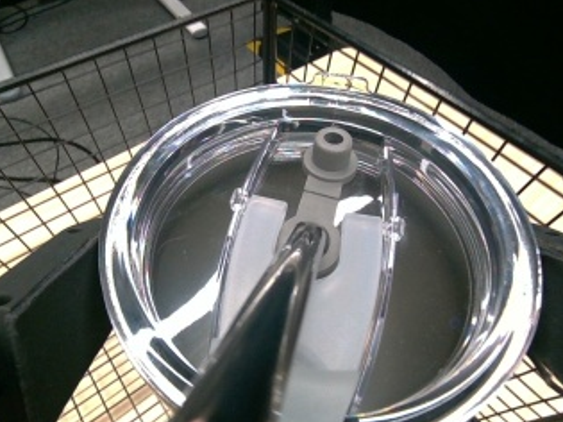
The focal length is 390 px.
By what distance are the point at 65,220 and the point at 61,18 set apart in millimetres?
1783

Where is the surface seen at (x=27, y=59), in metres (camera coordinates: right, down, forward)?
(-0.983, -0.585, 1.469)

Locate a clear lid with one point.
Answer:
(320, 258)

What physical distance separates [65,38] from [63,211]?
5.296ft

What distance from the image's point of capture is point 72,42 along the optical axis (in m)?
1.548

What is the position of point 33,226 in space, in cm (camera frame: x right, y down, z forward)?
(-19.2, 1.2, 29.3)

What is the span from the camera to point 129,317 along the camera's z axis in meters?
0.072

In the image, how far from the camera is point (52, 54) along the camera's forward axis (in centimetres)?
149.5

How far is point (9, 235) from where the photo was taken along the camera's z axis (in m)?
0.285

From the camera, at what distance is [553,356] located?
0.250 feet

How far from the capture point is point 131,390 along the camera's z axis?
0.731 feet

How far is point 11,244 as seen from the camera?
0.922 ft

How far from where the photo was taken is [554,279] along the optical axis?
0.251 feet

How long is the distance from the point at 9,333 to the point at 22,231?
0.912 feet
